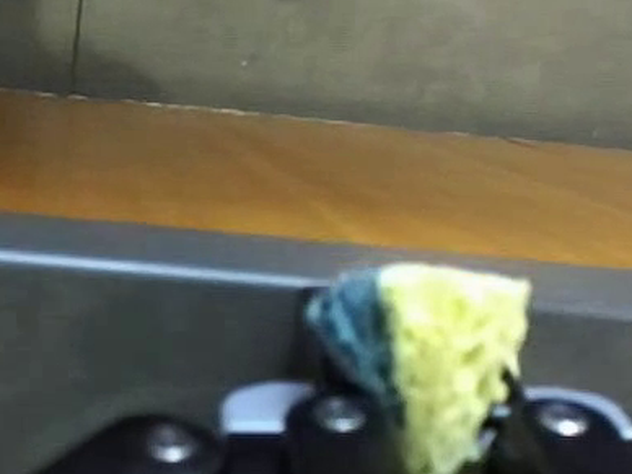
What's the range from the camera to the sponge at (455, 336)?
About 149 mm.
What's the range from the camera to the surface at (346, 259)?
About 187 mm.
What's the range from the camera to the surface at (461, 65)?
About 1075 mm.
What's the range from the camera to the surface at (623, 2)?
About 1096 mm.
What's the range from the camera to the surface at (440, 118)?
About 1079 mm.
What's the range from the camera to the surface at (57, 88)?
About 997 mm.
